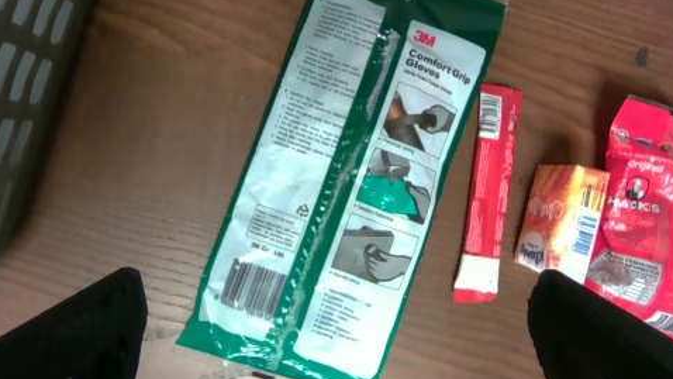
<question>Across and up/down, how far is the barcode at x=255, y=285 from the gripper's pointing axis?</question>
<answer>2 in to the left, 6 in down</answer>
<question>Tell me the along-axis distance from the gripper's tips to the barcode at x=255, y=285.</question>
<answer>around 6 in</answer>
